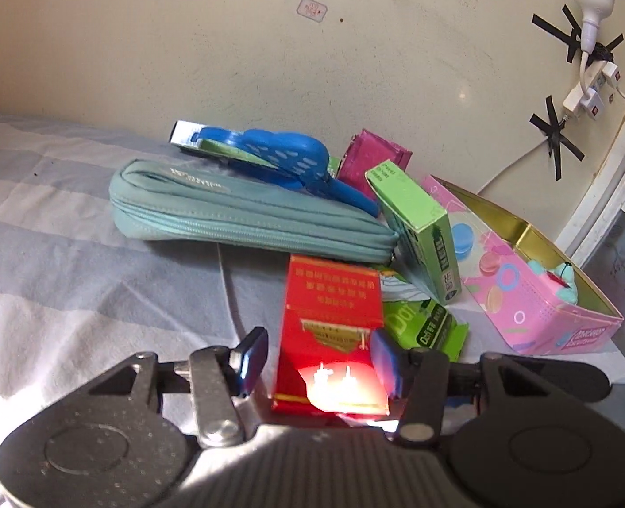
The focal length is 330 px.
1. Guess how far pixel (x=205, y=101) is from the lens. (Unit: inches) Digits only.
14.0
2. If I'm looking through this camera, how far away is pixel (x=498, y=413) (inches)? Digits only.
2.4
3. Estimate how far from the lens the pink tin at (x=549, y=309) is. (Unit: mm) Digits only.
244
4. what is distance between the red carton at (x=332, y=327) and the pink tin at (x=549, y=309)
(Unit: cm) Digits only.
22.5
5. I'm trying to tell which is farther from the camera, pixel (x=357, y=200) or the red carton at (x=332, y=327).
pixel (x=357, y=200)
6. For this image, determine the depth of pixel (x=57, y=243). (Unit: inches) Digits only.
6.6
